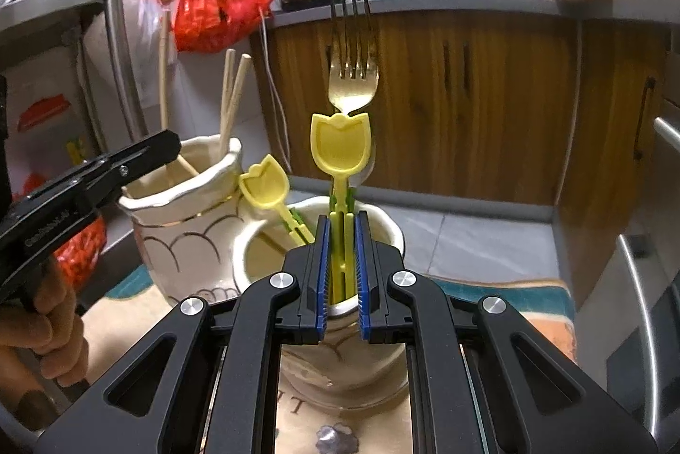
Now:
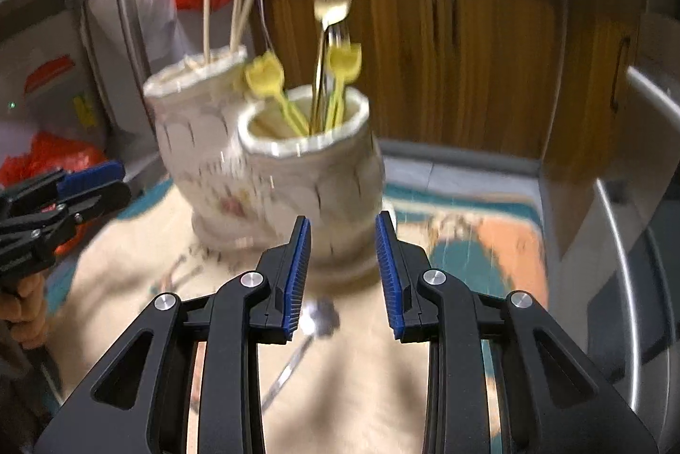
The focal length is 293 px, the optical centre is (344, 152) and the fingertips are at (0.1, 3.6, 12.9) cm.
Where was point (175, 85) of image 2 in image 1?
[154, 200]
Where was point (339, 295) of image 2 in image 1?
[357, 421]
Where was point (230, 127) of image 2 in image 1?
[222, 253]
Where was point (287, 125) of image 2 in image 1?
[292, 239]
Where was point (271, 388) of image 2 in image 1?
out of view
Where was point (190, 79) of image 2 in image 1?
[171, 194]
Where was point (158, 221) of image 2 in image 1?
[150, 308]
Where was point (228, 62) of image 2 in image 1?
[216, 169]
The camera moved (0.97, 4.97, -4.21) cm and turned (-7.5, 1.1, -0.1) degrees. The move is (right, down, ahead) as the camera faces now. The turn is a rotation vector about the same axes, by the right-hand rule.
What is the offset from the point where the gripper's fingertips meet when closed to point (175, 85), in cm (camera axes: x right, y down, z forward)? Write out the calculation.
Match in image 1: (154, 200)
Lens distortion: too large to triangulate
Depth by eye ≈ 15.6 cm
Right of the camera ≈ -10.5 cm
Down from the camera ≈ -4.1 cm
From the fingertips = (right, down, depth) - fingertips = (-10.5, -4.1, 15.6) - (0.1, 3.6, 12.9) = (-10.6, -7.7, 2.7) cm
If I closed now, would that point be between the fingertips? no
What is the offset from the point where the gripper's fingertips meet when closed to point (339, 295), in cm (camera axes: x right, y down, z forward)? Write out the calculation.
Match in image 1: (357, 421)
Lens distortion: too large to triangulate
Depth by eye ≈ 19.6 cm
Right of the camera ≈ -0.4 cm
Down from the camera ≈ 10.5 cm
From the fingertips = (right, down, depth) - fingertips = (-0.4, 10.5, 19.6) - (0.1, 3.6, 12.9) = (-0.5, 6.9, 6.7) cm
If I closed now, would that point be between the fingertips? no
